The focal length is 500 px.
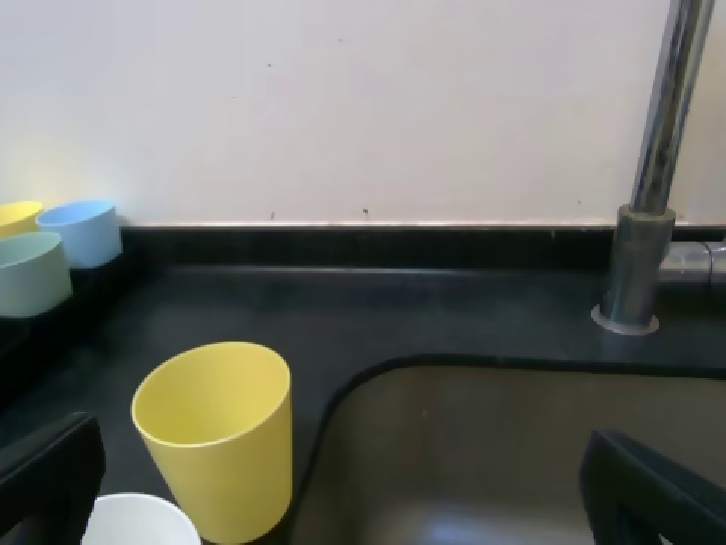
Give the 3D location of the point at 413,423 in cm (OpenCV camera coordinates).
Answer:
(3.3, 10.0, 32.8)

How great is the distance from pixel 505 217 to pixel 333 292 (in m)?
0.188

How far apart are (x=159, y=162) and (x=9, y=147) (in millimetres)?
187

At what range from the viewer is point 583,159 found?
46.6 centimetres

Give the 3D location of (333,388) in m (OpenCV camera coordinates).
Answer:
(-0.021, 0.082, 0.351)

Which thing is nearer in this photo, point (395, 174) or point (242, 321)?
point (242, 321)

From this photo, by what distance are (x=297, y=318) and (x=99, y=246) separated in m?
0.220

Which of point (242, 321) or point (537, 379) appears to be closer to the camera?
point (537, 379)

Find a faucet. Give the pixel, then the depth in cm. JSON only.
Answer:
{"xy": [651, 182], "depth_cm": 35.4}

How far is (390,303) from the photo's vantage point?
0.452 m

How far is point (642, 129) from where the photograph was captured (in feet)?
1.470

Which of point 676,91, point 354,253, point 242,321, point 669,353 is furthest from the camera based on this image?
point 354,253

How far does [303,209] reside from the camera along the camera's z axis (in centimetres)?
52.9

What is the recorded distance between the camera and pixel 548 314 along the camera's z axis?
419 millimetres

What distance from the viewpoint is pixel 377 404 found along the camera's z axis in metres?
0.345

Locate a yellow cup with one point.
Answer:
(217, 432)

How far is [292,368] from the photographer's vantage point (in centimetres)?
37.3

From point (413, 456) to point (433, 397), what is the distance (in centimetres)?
5.4

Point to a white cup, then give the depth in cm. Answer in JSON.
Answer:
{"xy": [138, 524], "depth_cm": 18.4}

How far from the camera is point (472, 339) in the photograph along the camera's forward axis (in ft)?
1.291
